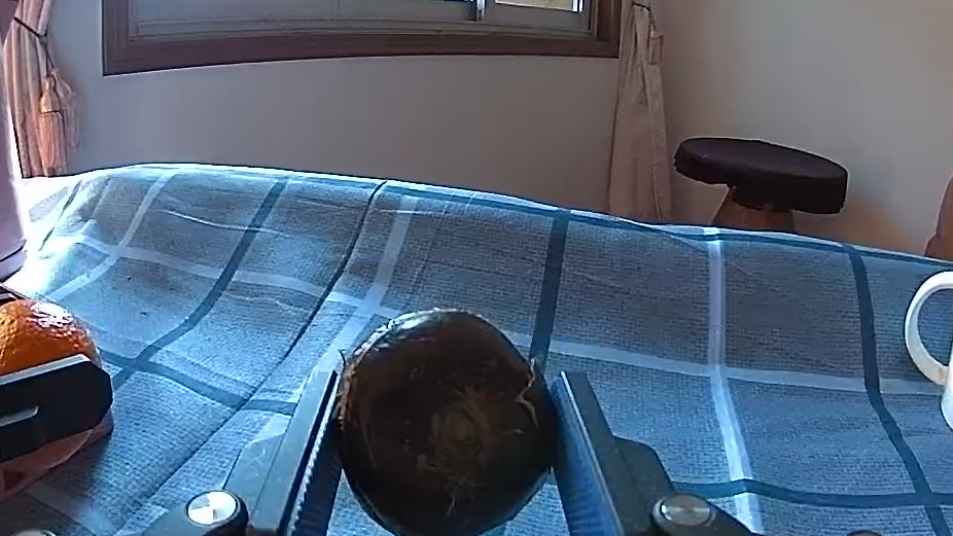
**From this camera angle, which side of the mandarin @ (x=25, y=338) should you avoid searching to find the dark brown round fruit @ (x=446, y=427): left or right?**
Left

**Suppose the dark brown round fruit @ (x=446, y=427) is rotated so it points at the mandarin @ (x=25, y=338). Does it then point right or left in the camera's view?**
Left

